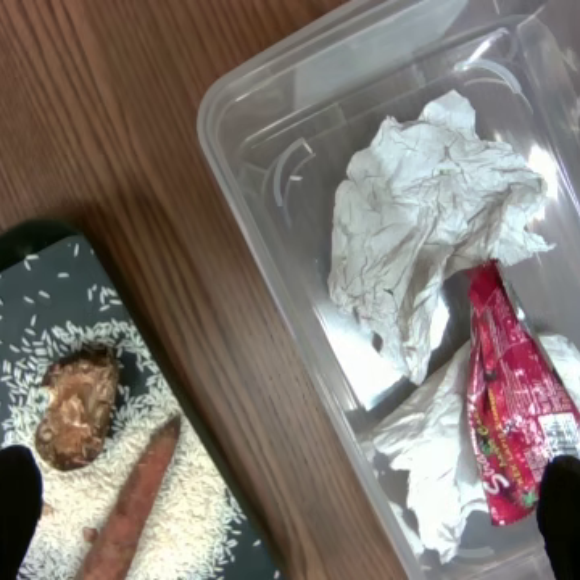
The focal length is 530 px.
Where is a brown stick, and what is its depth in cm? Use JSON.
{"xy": [123, 521], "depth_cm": 28.8}
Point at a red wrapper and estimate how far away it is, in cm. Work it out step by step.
Pixel: (527, 427)
Endpoints: (468, 401), (557, 380)
Apparent span = sqrt((557 - 468)^2 + (401 - 380)^2) = 91 px
Real span: about 4.6 cm
Depth = focal length * real span / apparent span = 530 * 4.6 / 91 = 26.8 cm
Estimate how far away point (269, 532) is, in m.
0.320
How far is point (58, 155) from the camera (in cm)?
28.8
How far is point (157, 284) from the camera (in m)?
0.299
